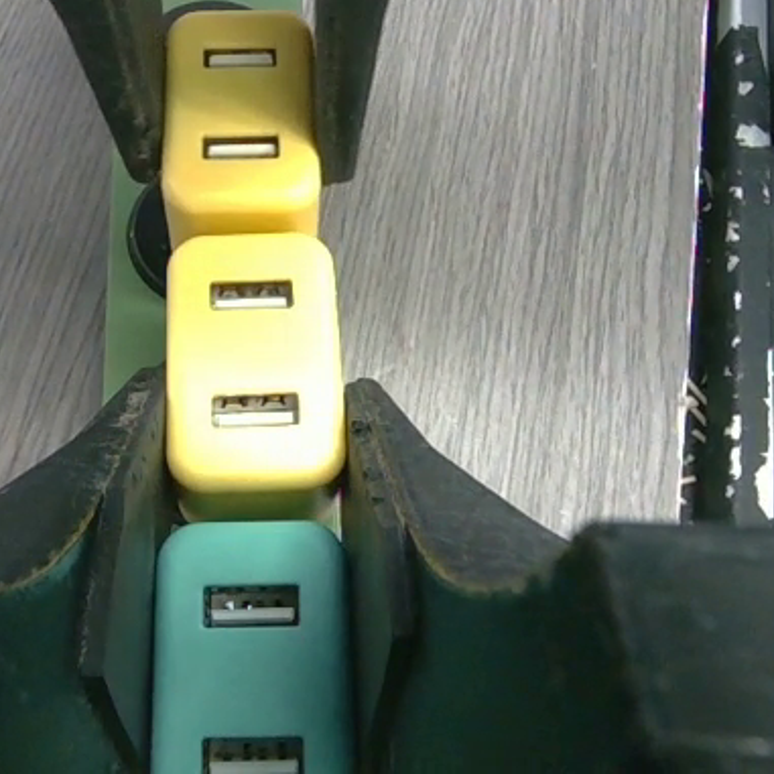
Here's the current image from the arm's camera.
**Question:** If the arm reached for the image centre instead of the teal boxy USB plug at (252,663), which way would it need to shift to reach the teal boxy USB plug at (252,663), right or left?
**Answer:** left

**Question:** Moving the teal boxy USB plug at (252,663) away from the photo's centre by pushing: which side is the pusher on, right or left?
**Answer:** right

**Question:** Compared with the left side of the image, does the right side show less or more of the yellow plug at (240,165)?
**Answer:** less

